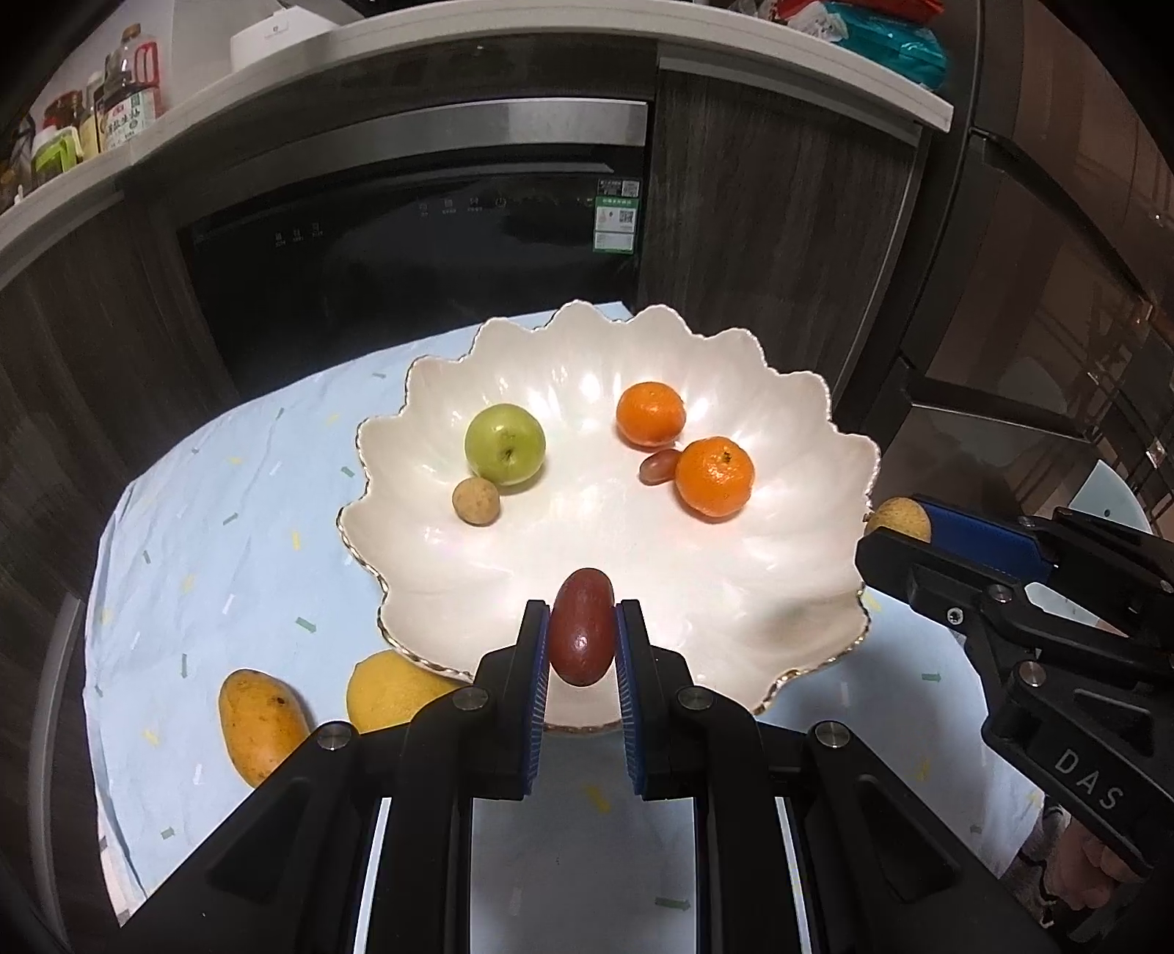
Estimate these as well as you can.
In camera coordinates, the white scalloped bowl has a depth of 224 mm.
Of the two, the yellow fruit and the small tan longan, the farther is the small tan longan.
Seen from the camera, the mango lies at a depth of 149 mm.
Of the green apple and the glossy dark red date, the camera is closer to the glossy dark red date.
